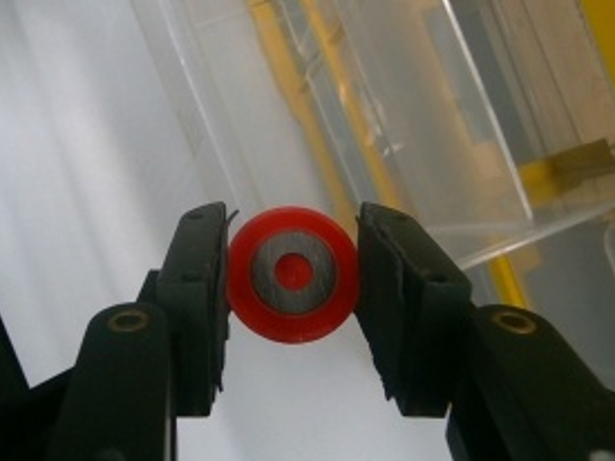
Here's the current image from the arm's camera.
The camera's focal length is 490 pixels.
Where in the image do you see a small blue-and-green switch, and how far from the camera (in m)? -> The camera can't see the small blue-and-green switch from here.
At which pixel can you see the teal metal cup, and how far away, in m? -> The camera can't see the teal metal cup from here.
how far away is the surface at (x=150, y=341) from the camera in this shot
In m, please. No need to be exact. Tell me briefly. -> Roughly 0.06 m.
